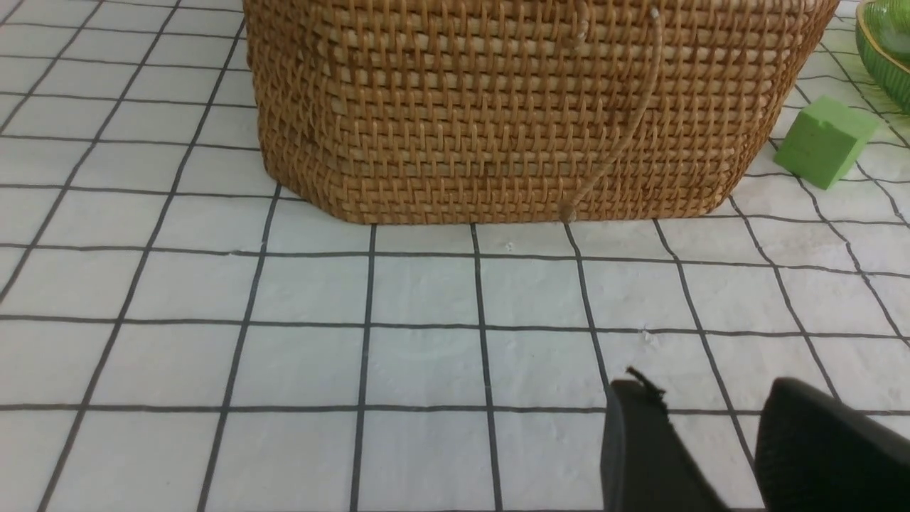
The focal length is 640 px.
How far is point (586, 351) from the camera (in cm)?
25.7
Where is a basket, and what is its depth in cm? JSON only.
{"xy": [498, 106], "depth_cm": 26.3}
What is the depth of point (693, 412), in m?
0.241
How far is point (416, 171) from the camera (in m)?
0.281
